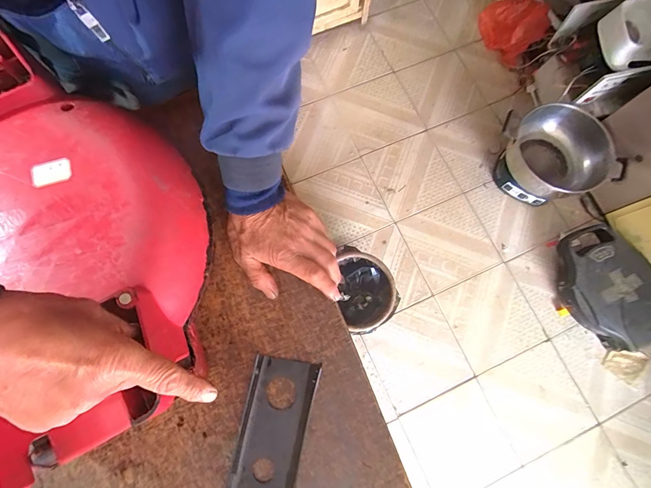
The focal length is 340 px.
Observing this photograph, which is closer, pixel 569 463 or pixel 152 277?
pixel 152 277

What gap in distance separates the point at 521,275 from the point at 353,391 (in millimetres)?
1126

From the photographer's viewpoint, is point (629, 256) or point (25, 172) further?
point (629, 256)

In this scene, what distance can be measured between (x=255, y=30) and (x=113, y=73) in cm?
26.6

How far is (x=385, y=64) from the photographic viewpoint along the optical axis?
1.51 m

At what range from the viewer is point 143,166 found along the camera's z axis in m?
0.33

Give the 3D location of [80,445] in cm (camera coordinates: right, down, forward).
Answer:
(-22.7, 18.7, 31.5)

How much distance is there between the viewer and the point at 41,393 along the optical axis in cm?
20.5

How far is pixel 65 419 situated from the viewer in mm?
214

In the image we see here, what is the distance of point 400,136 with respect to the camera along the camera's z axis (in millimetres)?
1392

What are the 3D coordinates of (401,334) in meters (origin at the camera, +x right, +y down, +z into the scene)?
(0.270, 0.321, 1.198)

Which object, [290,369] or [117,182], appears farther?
[290,369]

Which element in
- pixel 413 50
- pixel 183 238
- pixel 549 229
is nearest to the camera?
pixel 183 238

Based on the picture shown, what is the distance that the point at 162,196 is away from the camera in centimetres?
33.3

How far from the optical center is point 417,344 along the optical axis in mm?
1186

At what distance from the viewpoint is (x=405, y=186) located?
4.390 feet

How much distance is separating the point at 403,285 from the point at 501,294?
14.16 inches

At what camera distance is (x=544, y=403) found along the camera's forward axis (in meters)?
1.15

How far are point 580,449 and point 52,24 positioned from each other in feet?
5.45

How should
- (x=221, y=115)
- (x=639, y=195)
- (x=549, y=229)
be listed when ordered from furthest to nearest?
1. (x=549, y=229)
2. (x=639, y=195)
3. (x=221, y=115)

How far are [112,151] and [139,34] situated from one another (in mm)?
123

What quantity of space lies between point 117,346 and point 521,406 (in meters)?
1.31

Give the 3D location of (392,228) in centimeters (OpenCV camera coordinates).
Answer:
(25.9, -5.9, 130.2)
